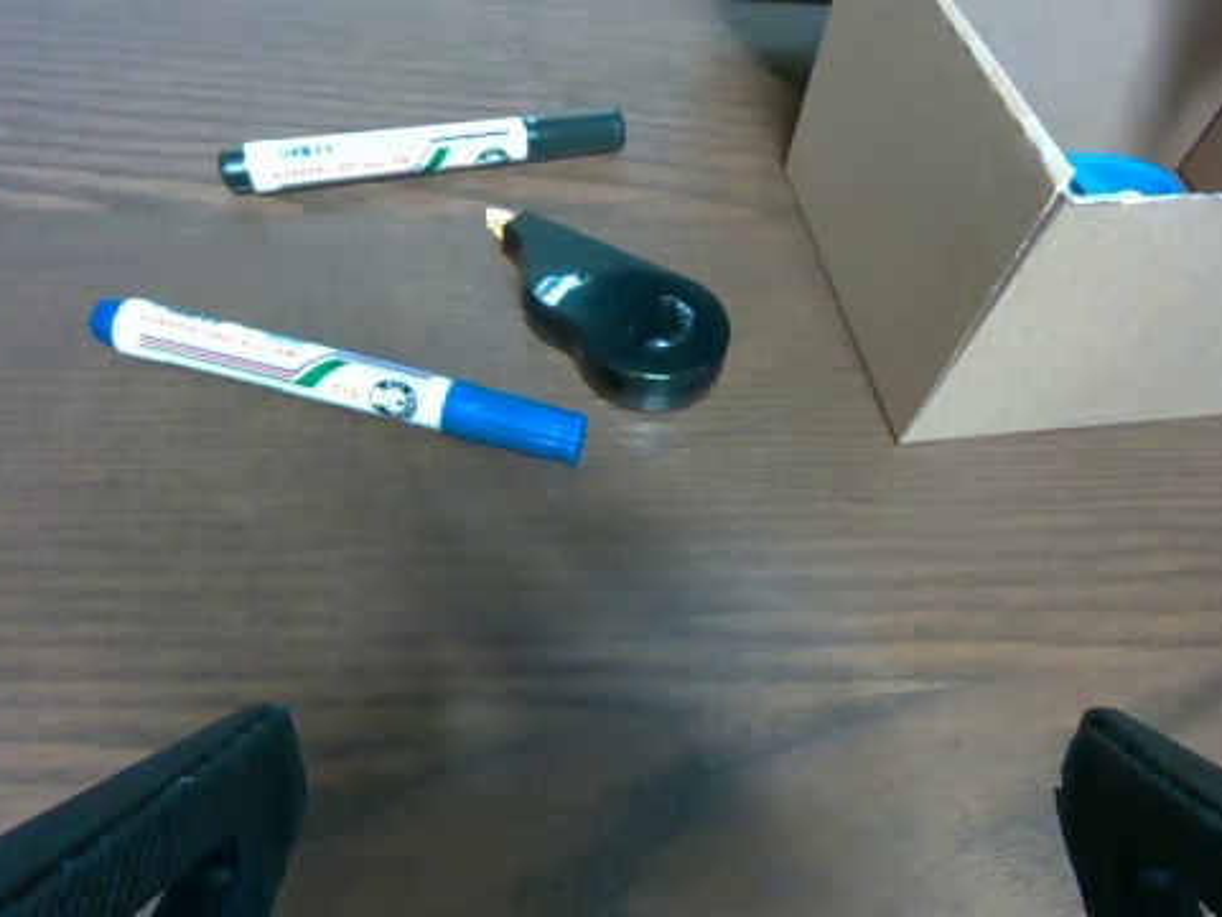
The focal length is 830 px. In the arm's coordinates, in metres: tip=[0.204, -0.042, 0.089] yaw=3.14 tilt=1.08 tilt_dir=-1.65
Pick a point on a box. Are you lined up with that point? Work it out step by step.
Box: at (1052, 306)
Where the gripper would land if lowered vertically: (595, 889)
Offset right in the image: about 0.103 m
Offset up in the image: about 0.127 m
Image right, in the arm's axes = (cos(yaw), sin(yaw)) = (cos(3.14), sin(3.14)) = (-1.000, 0.002)
Image up, in the arm's axes = (-sin(yaw), cos(yaw)) = (-0.002, -1.000)
Move = offset right * image right + offset up * image up = 0.103 * (-1.000, 0.002) + 0.127 * (-0.002, -1.000) = (-0.103, -0.127) m
Goal = tip + move = (0.204, -0.042) + (-0.103, -0.127) = (0.101, -0.169) m
Length of the move = sqrt((-0.103)^2 + (-0.127)^2) = 0.164 m
Lined up (within 0.02 m)? 0.164 >= 0.02, so no
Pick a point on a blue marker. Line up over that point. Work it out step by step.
Blue marker: at (309, 370)
Where the gripper would land if lowered vertically: (595, 889)
Offset right in the image: about -0.088 m
Offset up in the image: about 0.123 m
Image right, in the arm's axes = (cos(yaw), sin(yaw)) = (cos(3.14), sin(3.14)) = (-1.000, 0.002)
Image up, in the arm's axes = (-sin(yaw), cos(yaw)) = (-0.002, -1.000)
Move = offset right * image right + offset up * image up = -0.088 * (-1.000, 0.002) + 0.123 * (-0.002, -1.000) = (0.088, -0.123) m
Goal = tip + move = (0.204, -0.042) + (0.088, -0.123) = (0.292, -0.165) m
Length of the move = sqrt(0.088^2 + (-0.123)^2) = 0.151 m
Lined up already (within 0.02 m)? 0.151 >= 0.02, so no
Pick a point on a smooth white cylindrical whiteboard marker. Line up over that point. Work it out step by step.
Smooth white cylindrical whiteboard marker: at (266, 166)
Where the gripper would land if lowered vertically: (595, 889)
Offset right in the image: about -0.122 m
Offset up in the image: about 0.205 m
Image right, in the arm's axes = (cos(yaw), sin(yaw)) = (cos(3.14), sin(3.14)) = (-1.000, 0.002)
Image up, in the arm's axes = (-sin(yaw), cos(yaw)) = (-0.002, -1.000)
Move = offset right * image right + offset up * image up = -0.122 * (-1.000, 0.002) + 0.205 * (-0.002, -1.000) = (0.122, -0.205) m
Goal = tip + move = (0.204, -0.042) + (0.122, -0.205) = (0.326, -0.247) m
Length of the move = sqrt(0.122^2 + (-0.205)^2) = 0.239 m
Lined up already (within 0.02 m)? 0.239 >= 0.02, so no
